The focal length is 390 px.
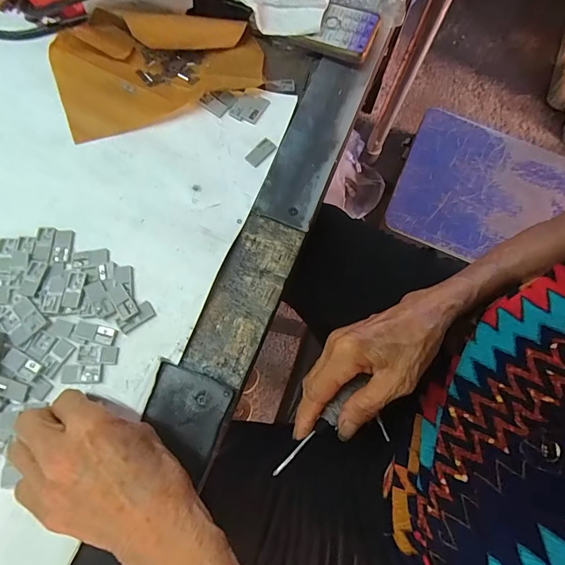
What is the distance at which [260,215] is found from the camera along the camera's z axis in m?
0.34

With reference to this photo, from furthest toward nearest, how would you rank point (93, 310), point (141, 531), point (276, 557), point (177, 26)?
point (177, 26)
point (276, 557)
point (93, 310)
point (141, 531)

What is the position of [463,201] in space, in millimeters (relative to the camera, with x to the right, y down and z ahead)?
(460, -205, 985)

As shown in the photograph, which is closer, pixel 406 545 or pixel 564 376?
pixel 564 376

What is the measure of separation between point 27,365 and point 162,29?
325mm

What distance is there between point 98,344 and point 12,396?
0.07 metres

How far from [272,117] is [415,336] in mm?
239

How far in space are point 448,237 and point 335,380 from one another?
806mm

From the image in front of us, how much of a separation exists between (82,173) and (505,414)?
38.4 cm

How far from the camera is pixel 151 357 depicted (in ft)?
0.95

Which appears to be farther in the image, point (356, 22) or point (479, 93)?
point (479, 93)

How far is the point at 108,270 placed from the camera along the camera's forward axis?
30.5cm

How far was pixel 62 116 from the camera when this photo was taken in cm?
35.2

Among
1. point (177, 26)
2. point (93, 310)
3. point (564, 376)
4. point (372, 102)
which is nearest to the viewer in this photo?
point (564, 376)

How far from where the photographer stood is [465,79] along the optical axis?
51.38 inches

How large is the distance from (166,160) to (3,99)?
172 millimetres

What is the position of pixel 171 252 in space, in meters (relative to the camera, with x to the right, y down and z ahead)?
(-0.090, -0.024, 0.312)

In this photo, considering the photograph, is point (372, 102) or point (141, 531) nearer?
point (141, 531)

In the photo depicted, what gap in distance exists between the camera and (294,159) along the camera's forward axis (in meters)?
0.35

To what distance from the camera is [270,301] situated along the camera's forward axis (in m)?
0.31

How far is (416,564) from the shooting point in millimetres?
302

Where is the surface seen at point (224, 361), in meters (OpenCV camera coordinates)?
(-0.044, 0.060, 0.295)

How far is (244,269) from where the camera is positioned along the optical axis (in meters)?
0.32
